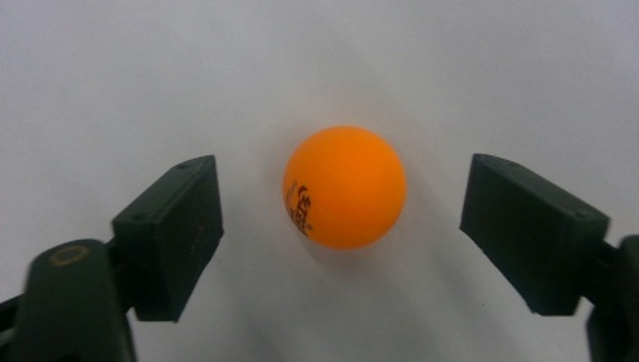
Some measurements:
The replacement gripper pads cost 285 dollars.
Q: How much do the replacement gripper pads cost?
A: 285 dollars
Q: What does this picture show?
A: An orange ball with dark printing on it sits on a plain pale surface between two black gripper fingers.
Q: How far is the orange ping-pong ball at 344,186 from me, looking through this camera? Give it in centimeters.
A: ~9.3 centimetres
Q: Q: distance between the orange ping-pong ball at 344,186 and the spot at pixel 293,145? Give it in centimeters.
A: ~4.5 centimetres
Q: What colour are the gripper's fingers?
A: The gripper's fingers are black.
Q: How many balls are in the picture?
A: Just one
